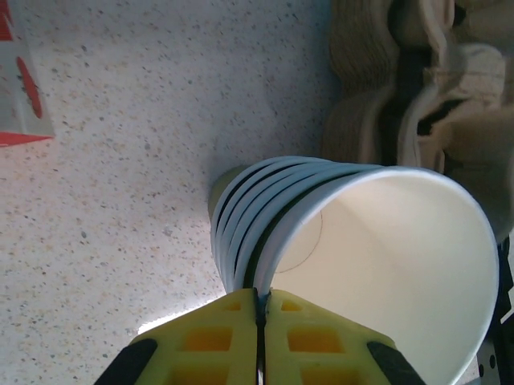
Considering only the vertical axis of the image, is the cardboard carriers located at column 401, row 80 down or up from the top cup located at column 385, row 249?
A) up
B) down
A) up

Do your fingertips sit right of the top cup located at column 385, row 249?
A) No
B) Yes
A) No

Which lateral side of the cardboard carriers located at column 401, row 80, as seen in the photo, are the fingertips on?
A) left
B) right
A) left

